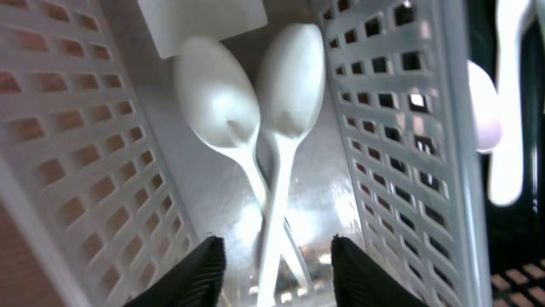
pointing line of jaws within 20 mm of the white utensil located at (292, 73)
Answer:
no
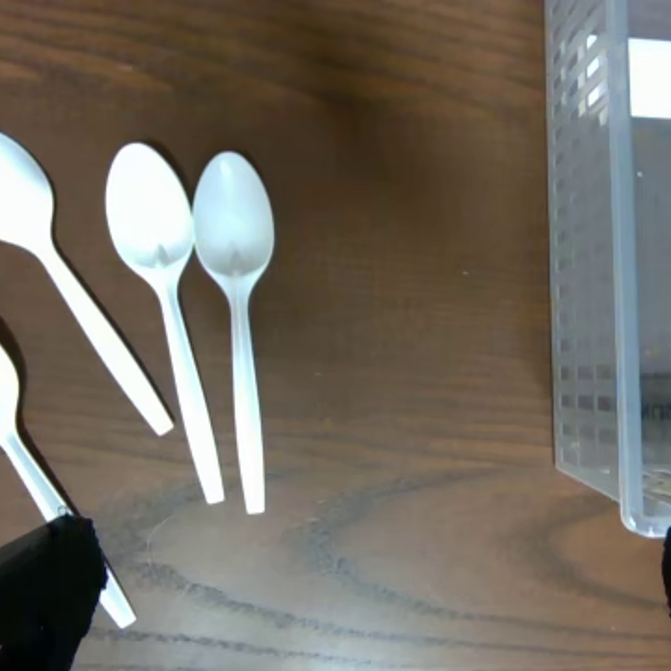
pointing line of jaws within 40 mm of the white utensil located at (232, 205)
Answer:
no
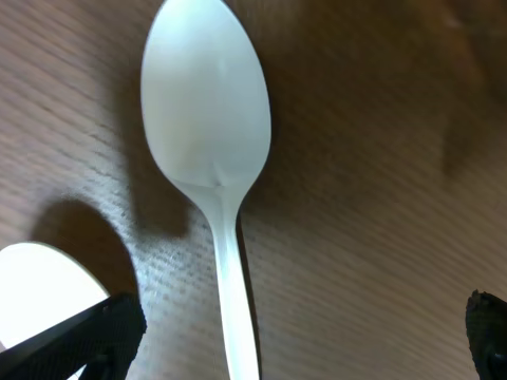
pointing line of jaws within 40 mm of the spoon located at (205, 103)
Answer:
no
